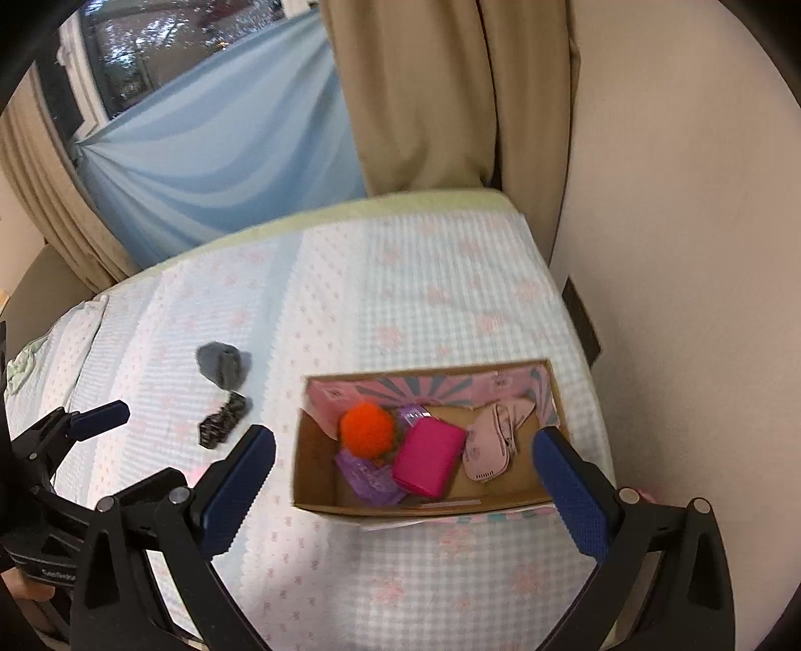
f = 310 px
Question: Splitting the image with a vertical line between the pink mask and the dark patterned strip, is the pink mask in the right or left part?
Answer: right

Question: If the pink mask were moved halfway toward the orange pom-pom, would it then be left of the orange pom-pom in the camera's view?
Answer: no

Question: Would someone who claims the dark patterned strip lies left of the image centre be mistaken?
Answer: no

